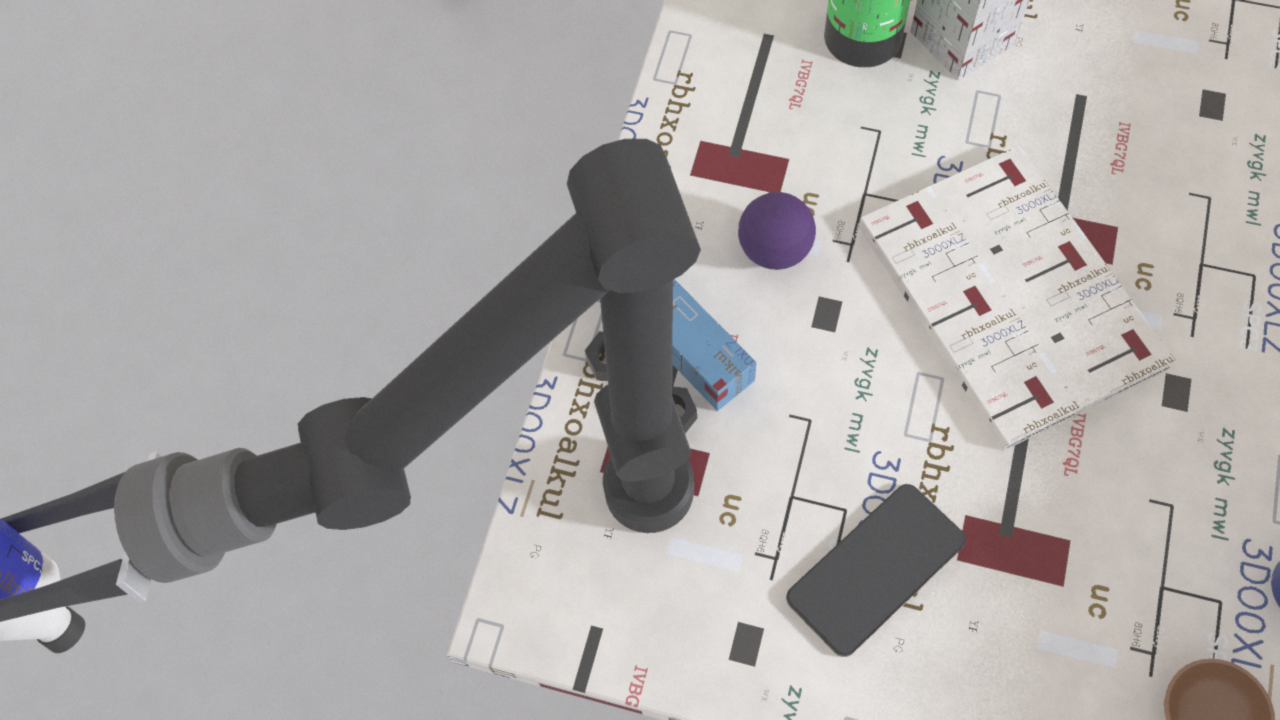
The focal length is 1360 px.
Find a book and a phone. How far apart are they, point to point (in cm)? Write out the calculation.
Book: pixel (1014, 296), depth ~ 118.5 cm
Phone: pixel (875, 569), depth ~ 109.9 cm
Gap in the image plane ~ 26.4 cm
Depth gap = 118.5 - 109.9 = 8.6 cm
Straight-line distance = sqrt(gap in the image plane**2 + depth gap**2) = sqrt(26.4**2 + 8.6**2) = 27.8 cm
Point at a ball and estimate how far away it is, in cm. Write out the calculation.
Location: (776, 230)
Opposite edges: (738, 231), (815, 231)
Size in pixels = 815 - 738 = 77 px
True size ~ 6.7 cm
Depth = focal length * true size / size in pixels = 1360 * 6.7 / 77 = 118.3 cm
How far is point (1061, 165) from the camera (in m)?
1.258
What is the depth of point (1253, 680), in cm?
103.0
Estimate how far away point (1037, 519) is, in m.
1.119
